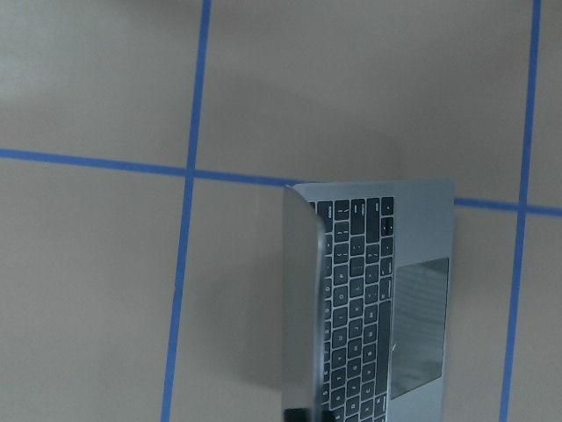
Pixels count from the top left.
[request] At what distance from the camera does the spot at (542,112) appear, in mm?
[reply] It's about 496 mm away.
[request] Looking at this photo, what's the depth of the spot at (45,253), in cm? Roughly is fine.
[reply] It's 44 cm away.
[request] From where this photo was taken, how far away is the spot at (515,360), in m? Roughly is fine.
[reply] I'd estimate 0.49 m.
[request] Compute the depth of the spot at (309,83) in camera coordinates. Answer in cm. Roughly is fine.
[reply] Its depth is about 47 cm.
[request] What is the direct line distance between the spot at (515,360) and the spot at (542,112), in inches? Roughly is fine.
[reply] approx 12 in
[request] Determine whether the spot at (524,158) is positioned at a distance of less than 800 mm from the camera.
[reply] yes
